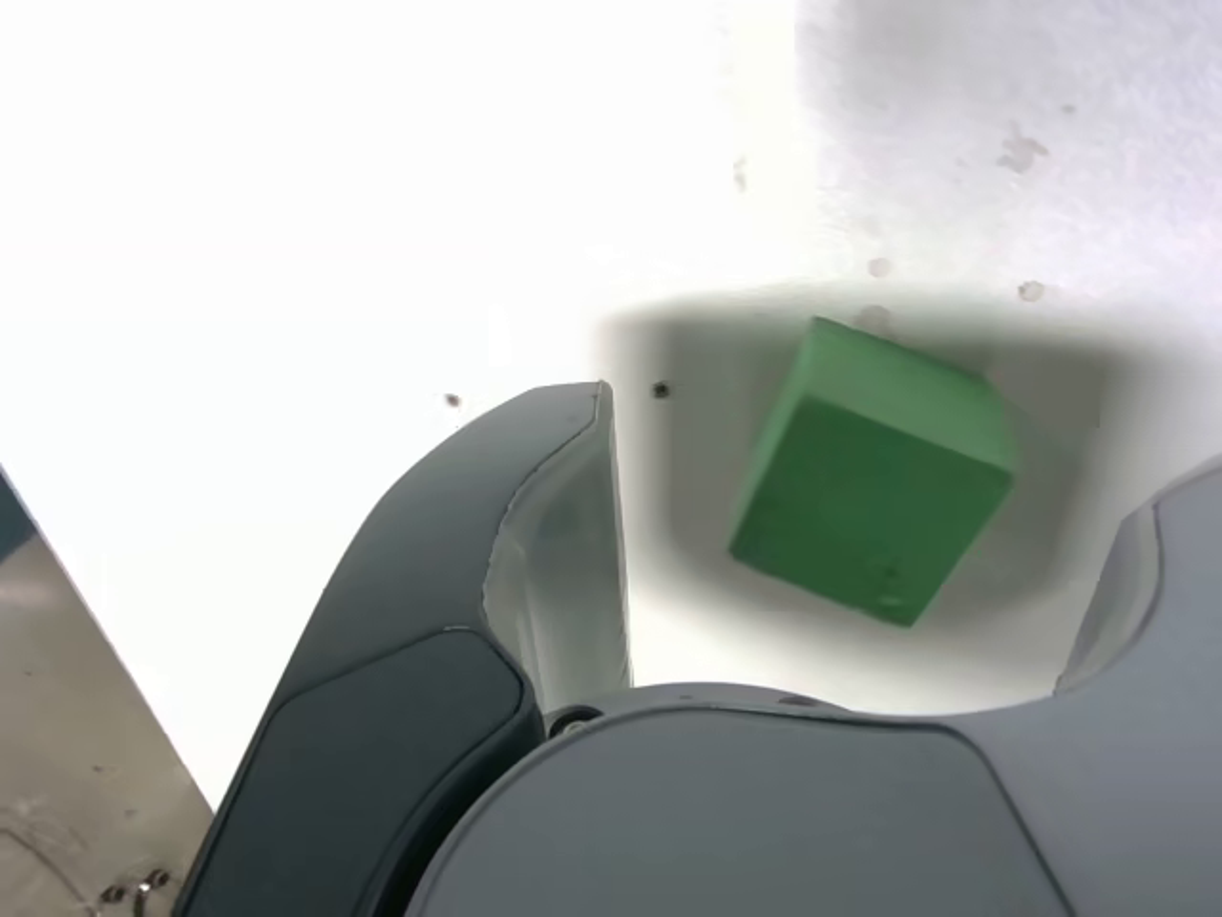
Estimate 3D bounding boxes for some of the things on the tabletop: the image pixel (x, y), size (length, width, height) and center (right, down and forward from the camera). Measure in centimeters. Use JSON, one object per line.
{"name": "green block", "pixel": [877, 463], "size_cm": [4.1, 3.9, 4.1], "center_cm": [5.0, 0.0, 15.2]}

